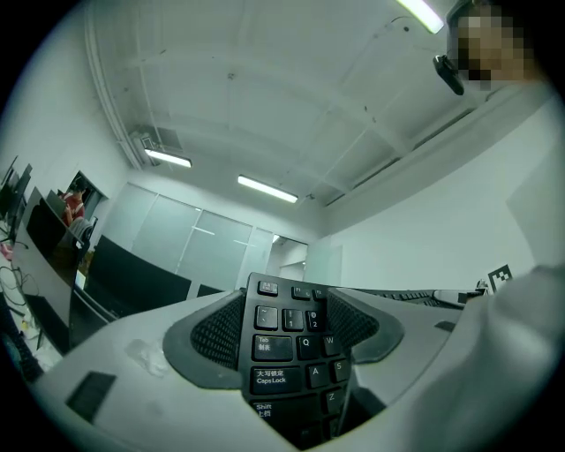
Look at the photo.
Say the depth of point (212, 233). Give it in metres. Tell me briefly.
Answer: The depth is 2.44 m.
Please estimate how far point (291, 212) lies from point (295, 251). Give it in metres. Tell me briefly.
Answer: 0.95 m or so.
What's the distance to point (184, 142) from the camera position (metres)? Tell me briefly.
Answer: Maybe 2.33 m.
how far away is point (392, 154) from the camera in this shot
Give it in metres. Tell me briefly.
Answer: Approximately 1.81 m.
